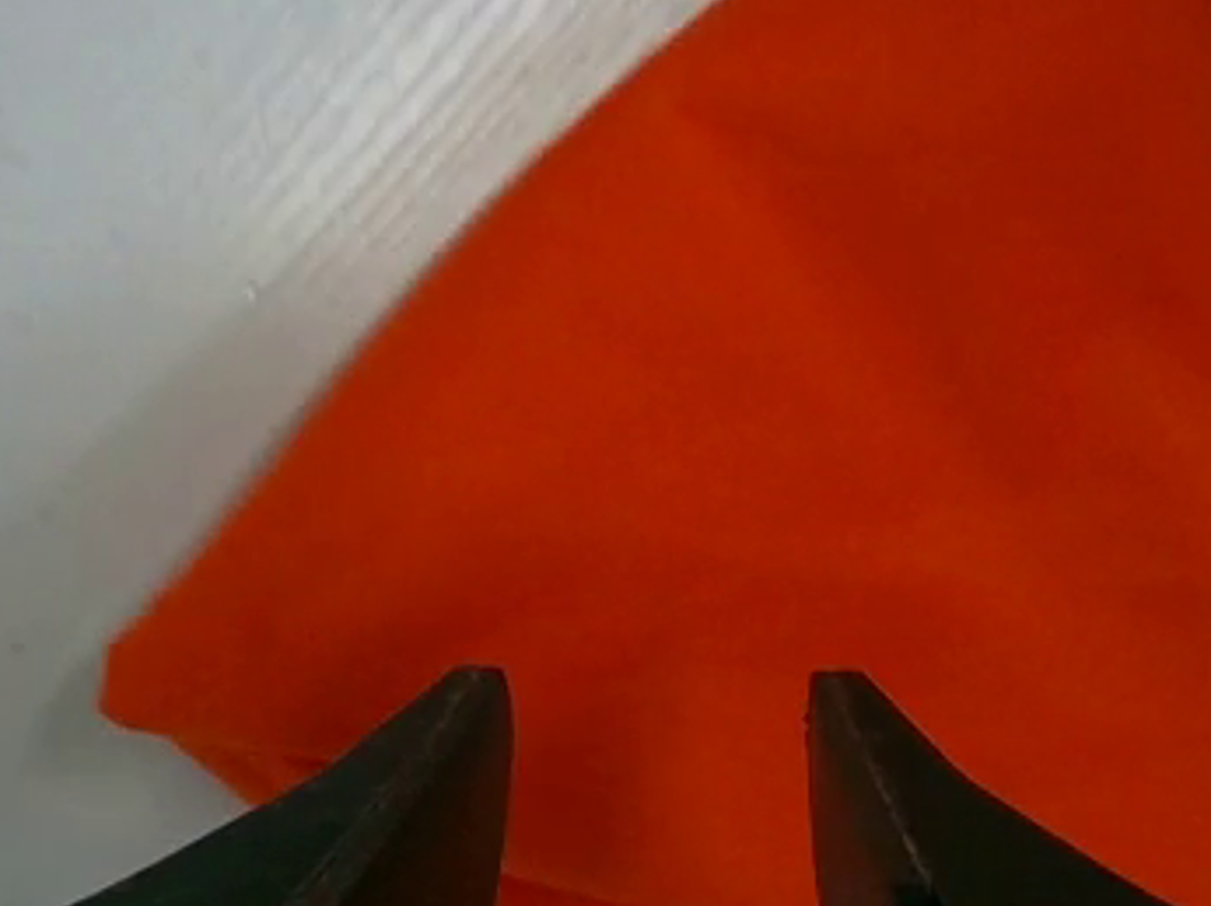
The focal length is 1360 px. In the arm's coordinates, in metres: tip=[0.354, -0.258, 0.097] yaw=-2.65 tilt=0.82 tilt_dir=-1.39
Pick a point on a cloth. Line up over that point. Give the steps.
Cloth: pixel (1121, 313)
Going straight down, the gripper lands at: (548, 603)
Error right in the picture: about 0.095 m
Error up in the picture: about 0.044 m
Picture right, in the arm's axes = (cos(yaw), sin(yaw)) = (cos(-2.65), sin(-2.65)) = (-0.882, -0.472)
Picture up, in the arm's axes = (-sin(yaw), cos(yaw)) = (0.472, -0.882)
Move = error right * picture right + error up * picture up = 0.095 * (-0.882, -0.472) + 0.044 * (0.472, -0.882) = (-0.063, -0.084) m
Goal = tip + move = (0.354, -0.258) + (-0.063, -0.084) = (0.291, -0.342) m
Length of the move = sqrt((-0.063)^2 + (-0.084)^2) = 0.105 m
Already lined up (within 0.02 m)? 0.105 >= 0.02, so no
